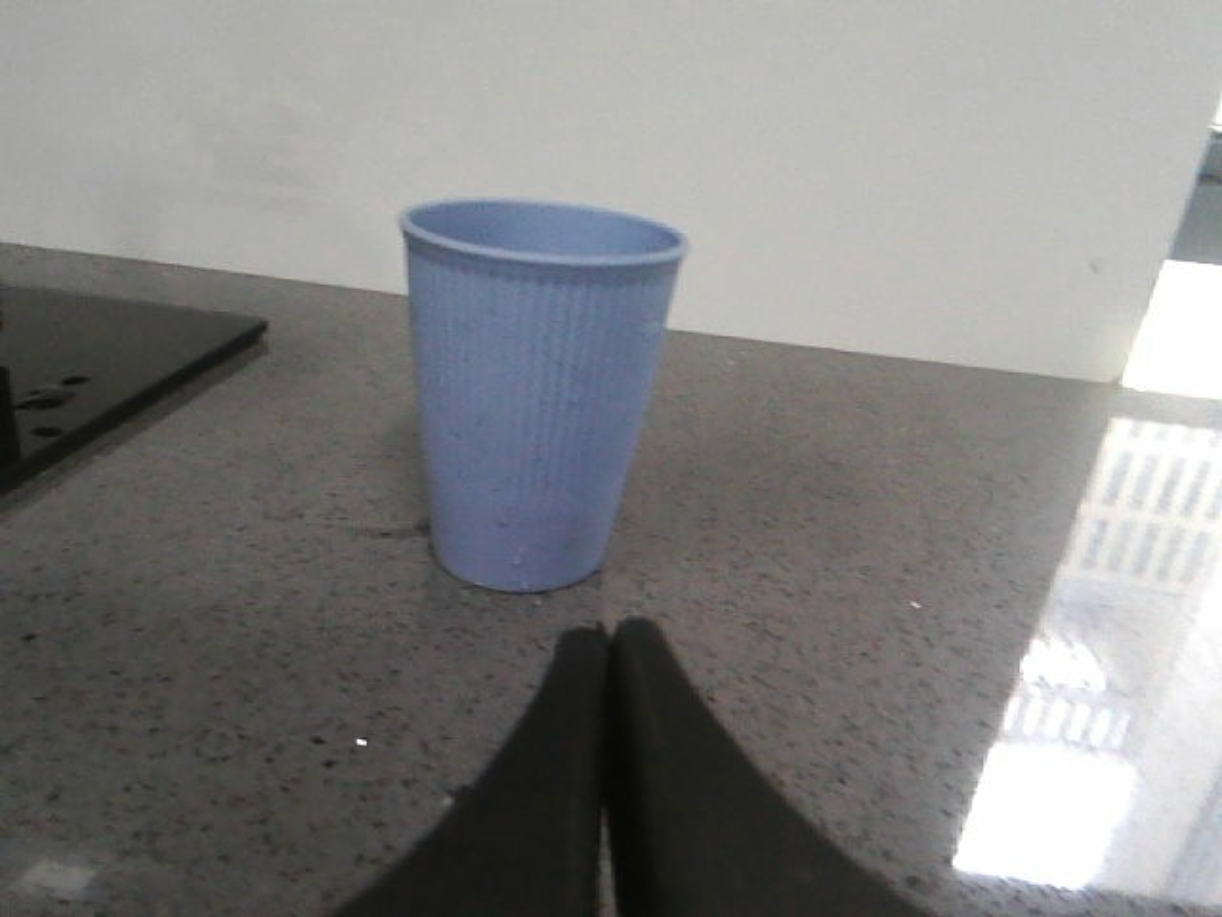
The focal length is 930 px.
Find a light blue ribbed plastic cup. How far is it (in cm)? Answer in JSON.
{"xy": [541, 300], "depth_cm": 23.7}
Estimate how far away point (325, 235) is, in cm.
56.4
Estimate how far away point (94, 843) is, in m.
0.188
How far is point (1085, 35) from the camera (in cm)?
49.0
